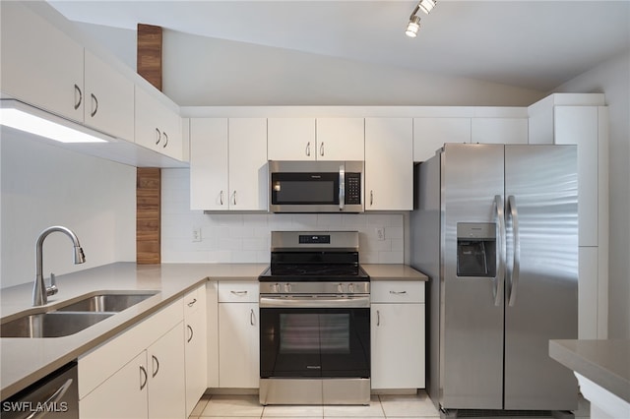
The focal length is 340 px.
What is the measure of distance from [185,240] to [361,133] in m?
1.78

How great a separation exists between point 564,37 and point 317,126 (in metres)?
1.72

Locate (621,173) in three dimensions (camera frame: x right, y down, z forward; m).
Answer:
(2.10, -0.25, 2.35)

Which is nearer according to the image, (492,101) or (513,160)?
(513,160)

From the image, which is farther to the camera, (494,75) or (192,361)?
(494,75)

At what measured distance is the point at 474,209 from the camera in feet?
7.04

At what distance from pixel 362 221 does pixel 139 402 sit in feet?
6.83

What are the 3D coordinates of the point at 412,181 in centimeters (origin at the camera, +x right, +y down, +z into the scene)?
(78, -22, 274)

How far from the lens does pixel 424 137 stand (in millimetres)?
2740

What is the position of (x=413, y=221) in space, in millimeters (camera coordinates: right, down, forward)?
(827, 103, 2873)

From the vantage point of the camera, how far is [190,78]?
3.08m

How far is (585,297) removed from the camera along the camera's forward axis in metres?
2.43

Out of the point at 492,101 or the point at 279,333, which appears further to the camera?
the point at 492,101

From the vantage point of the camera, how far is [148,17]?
277cm

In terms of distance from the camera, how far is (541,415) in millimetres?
2209

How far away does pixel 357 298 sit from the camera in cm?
236

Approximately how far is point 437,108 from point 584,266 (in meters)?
1.55

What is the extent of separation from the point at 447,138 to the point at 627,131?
3.71 feet

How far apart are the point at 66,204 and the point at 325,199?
6.19 feet

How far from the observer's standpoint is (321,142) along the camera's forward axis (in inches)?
107

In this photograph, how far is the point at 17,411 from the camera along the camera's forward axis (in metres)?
0.90
